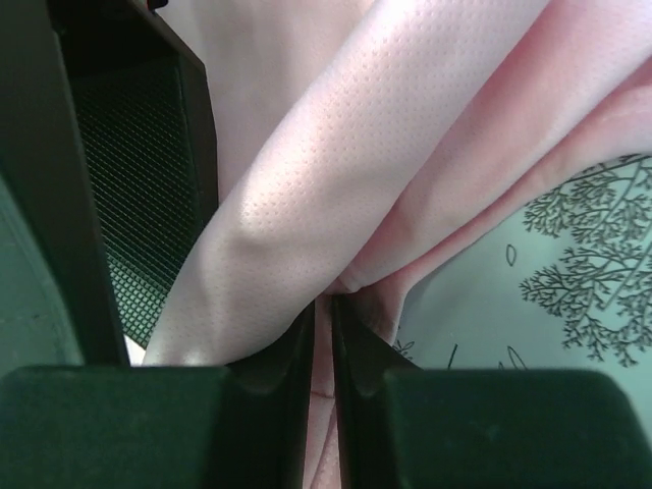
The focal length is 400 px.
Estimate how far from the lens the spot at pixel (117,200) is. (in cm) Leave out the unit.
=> 9.7
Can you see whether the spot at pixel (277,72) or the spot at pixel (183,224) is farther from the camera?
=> spot at pixel (277,72)
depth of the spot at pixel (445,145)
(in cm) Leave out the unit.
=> 10.0
